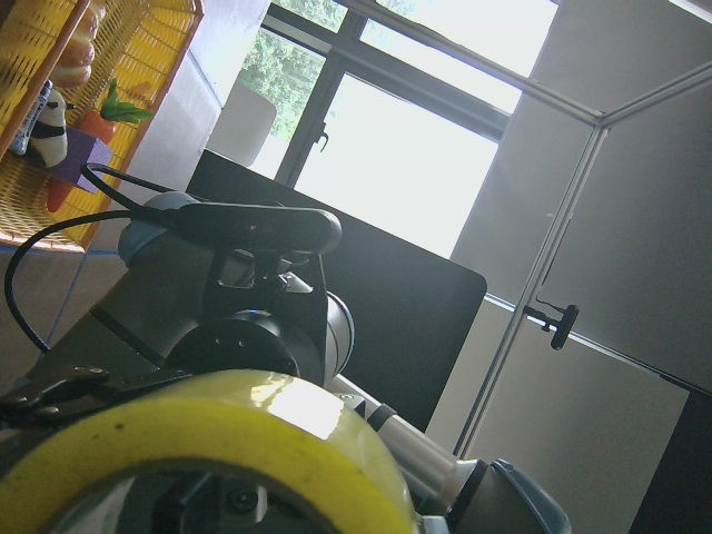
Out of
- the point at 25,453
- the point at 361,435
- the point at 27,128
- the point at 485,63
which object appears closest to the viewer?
the point at 361,435

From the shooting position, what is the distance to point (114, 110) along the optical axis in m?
0.688

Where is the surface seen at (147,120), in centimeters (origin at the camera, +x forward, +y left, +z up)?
(74.4, 30.1, 21.5)

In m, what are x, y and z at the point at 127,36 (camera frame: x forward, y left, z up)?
(0.702, 0.312, 0.318)

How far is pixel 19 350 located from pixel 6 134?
47.5 cm

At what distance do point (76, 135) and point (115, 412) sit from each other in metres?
0.581

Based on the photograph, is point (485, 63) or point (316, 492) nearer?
point (316, 492)

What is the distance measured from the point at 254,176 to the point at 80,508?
2232mm

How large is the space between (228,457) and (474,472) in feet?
2.097

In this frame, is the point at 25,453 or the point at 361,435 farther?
the point at 25,453

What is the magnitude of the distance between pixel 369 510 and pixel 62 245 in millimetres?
669

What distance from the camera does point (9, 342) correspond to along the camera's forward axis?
0.760m

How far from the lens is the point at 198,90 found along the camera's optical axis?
1.093 m

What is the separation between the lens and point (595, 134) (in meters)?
1.366

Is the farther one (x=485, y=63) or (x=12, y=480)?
(x=485, y=63)

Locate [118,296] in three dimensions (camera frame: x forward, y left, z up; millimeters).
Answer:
(389, 179, -20)

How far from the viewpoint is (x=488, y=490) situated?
2.180 ft

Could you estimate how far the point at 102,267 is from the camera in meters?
0.998

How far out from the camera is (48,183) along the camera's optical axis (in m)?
0.662

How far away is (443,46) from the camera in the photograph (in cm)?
133.0

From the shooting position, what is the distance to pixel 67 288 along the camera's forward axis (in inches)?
34.73

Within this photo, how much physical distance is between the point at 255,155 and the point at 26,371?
177.5 cm

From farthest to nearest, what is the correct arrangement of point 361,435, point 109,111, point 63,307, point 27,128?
point 63,307 > point 109,111 > point 27,128 > point 361,435
